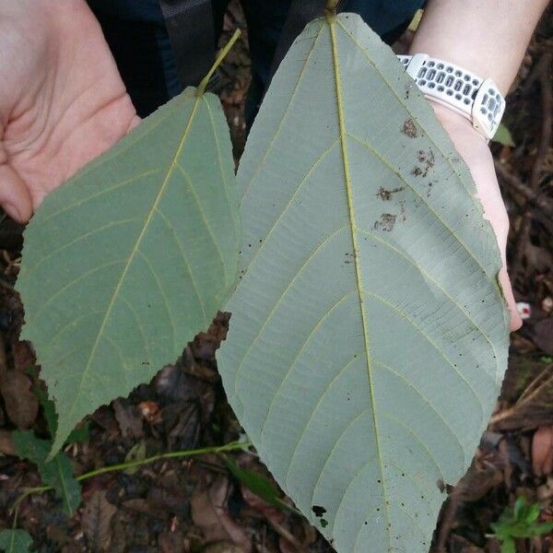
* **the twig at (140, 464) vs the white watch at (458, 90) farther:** The twig.
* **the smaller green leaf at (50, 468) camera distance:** 27.8 inches.
